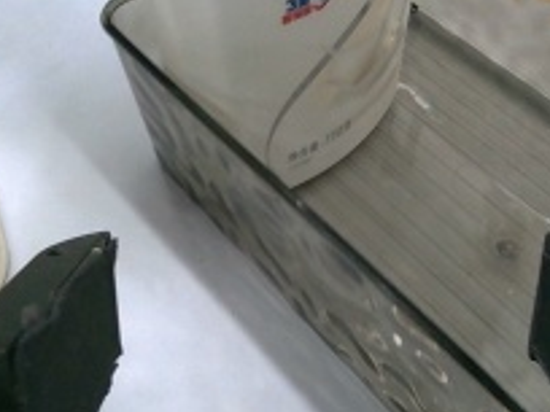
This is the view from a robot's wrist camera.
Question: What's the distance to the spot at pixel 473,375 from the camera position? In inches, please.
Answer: 4.8 inches

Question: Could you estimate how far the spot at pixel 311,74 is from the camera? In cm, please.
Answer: 18.7 centimeters

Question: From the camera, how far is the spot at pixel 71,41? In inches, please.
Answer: 11.6 inches

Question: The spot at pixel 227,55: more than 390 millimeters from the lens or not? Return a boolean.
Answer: False

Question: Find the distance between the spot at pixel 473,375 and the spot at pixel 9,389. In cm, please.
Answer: 9.2 centimeters

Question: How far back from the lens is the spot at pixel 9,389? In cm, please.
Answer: 6.4 centimeters

